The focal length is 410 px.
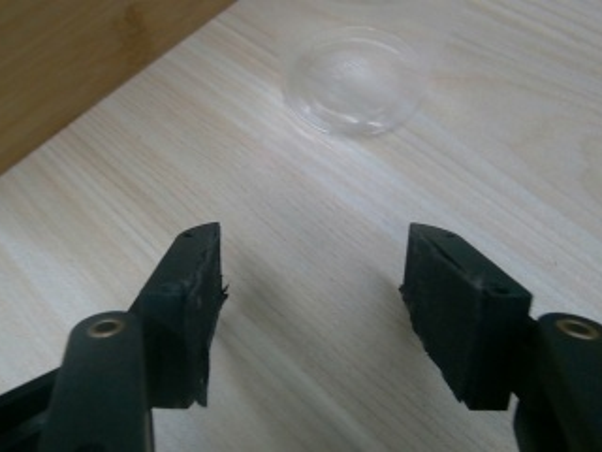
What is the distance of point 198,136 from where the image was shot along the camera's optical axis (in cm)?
13.9

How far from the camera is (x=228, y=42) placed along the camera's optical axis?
160 mm

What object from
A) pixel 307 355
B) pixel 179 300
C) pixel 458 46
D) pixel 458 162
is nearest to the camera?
pixel 179 300

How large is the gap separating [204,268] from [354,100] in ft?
0.308

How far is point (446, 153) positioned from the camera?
13.5cm

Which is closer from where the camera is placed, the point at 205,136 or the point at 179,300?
the point at 179,300

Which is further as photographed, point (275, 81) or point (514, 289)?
point (275, 81)

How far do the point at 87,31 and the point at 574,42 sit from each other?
17.2 centimetres

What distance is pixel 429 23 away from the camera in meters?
0.162

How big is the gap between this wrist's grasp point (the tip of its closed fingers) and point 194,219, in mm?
38

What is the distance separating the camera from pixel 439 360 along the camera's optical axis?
8.2cm

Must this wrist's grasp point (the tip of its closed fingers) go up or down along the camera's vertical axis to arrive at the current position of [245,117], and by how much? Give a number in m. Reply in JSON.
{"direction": "up", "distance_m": 0.044}

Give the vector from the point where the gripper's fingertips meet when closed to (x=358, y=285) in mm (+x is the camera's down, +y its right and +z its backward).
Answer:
(10, 14, -3)

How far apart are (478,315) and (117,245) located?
0.329ft

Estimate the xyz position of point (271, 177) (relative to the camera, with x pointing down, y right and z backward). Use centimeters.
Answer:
(-1.5, -1.0, -13.1)

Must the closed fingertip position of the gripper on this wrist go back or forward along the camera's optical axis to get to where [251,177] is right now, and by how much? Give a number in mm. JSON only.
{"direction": "forward", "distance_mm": 19}

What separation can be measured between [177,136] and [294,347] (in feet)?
0.267

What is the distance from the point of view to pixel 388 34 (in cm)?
15.9

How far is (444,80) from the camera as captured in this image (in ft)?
0.488

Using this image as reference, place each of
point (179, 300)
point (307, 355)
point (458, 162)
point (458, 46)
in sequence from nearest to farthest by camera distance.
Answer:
1. point (179, 300)
2. point (307, 355)
3. point (458, 162)
4. point (458, 46)

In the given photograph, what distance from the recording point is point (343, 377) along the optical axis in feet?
0.343

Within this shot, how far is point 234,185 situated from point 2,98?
0.075m

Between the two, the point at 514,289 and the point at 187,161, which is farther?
the point at 187,161

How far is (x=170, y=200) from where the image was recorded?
12.8 cm

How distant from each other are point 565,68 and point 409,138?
65mm

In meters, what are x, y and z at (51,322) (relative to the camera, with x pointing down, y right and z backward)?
(0.027, -0.070, -0.111)

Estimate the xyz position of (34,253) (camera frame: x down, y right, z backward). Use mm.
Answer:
(8, -82, -120)
